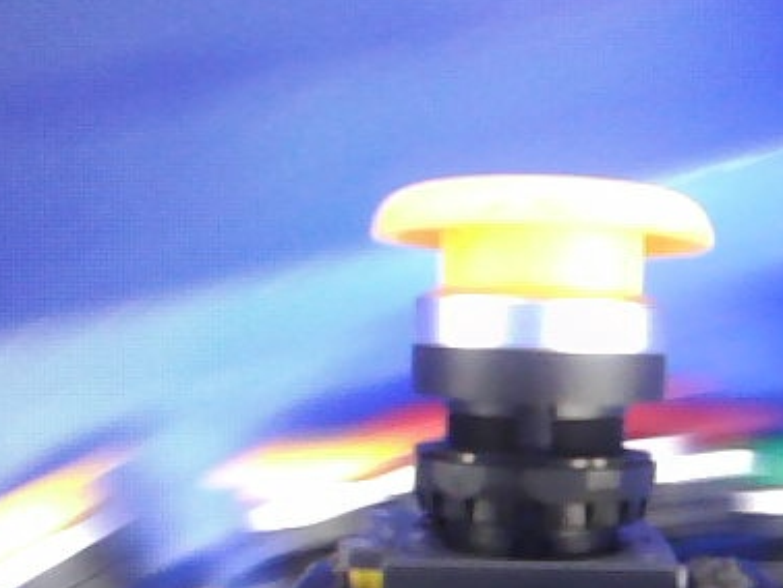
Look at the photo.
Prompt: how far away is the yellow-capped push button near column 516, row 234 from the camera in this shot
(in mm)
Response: 101mm

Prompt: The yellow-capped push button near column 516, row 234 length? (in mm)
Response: 36mm

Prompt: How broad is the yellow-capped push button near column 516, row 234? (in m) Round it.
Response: 0.01m

